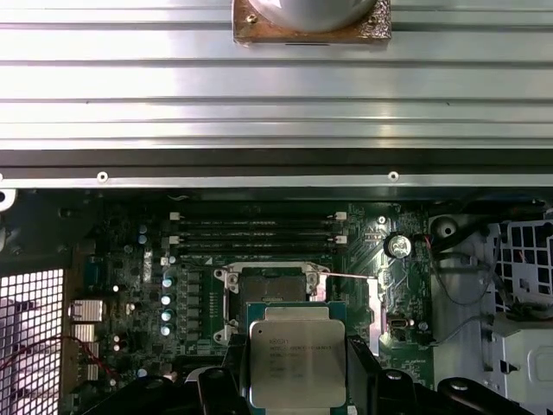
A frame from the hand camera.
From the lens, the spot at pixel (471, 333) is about 31.6 centimeters away.
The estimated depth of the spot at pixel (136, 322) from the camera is 30.0 centimeters.
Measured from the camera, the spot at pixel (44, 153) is 16.1 centimeters away.
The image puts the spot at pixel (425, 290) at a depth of 30.6 centimeters.
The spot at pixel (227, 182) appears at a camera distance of 16.1 centimeters.
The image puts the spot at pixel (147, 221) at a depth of 30.7 centimeters.
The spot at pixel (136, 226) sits 30.6 centimeters from the camera.
